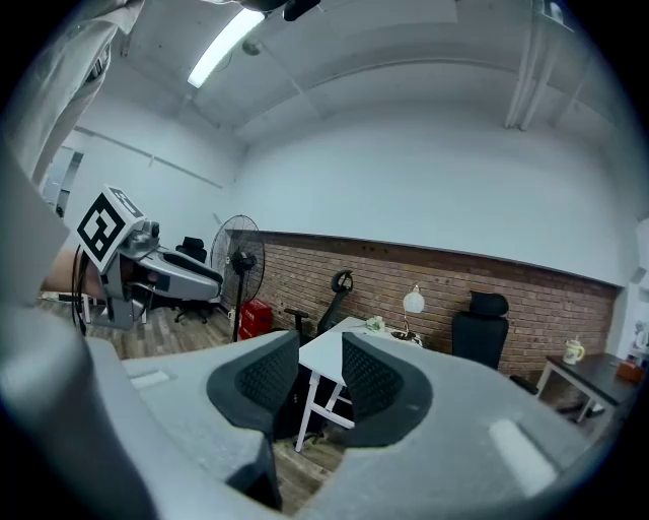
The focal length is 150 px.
Input: What distance is the spot at (x=297, y=320) from the camera at?
Output: Roughly 1.40 m.
Input: Which of these is closer to the viewer: the spot at (x=351, y=125) or the table at (x=358, y=328)?
Output: The table at (x=358, y=328) is in front.
Input: The spot at (x=302, y=323) vs the spot at (x=448, y=304), which is nearer the lens?
Output: Looks like the spot at (x=448, y=304).
Input: the spot at (x=199, y=249) or the spot at (x=426, y=295) nearer to camera
Output: The spot at (x=426, y=295).
Input: Along the viewing direction, how far away is the spot at (x=426, y=238)?
Output: That's 0.98 m.
